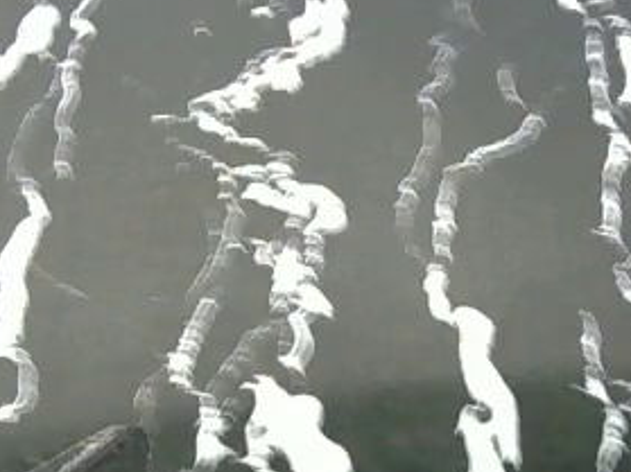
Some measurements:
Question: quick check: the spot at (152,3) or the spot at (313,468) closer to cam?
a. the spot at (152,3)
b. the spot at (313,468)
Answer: b.

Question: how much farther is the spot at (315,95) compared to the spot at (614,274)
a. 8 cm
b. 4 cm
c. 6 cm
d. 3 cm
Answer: c.

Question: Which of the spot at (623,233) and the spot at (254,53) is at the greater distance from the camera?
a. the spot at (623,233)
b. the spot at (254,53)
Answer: b.

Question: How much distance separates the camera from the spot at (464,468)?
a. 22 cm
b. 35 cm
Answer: a.

